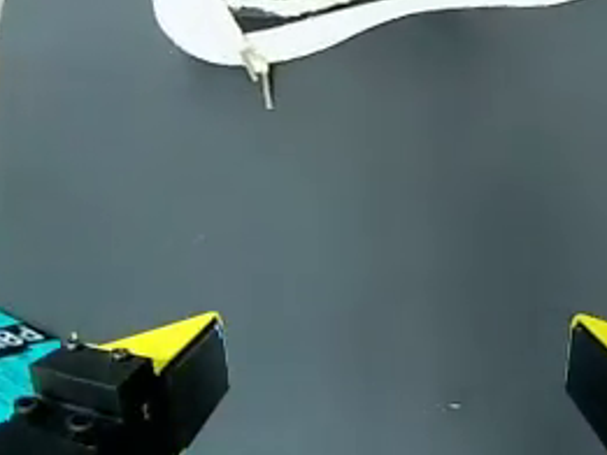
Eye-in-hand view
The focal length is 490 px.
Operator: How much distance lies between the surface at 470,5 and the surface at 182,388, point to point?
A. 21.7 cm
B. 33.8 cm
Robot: A
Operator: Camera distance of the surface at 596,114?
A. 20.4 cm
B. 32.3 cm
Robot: A
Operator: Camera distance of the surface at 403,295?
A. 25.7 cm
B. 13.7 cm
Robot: A
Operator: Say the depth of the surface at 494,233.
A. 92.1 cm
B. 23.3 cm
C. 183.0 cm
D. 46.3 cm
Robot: B
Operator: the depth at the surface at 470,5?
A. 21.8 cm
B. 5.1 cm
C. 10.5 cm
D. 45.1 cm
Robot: A
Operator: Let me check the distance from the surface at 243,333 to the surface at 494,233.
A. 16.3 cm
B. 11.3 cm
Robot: A
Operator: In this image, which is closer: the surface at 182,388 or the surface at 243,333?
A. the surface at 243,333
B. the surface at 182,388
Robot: B
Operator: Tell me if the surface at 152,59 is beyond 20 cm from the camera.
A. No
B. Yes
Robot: B
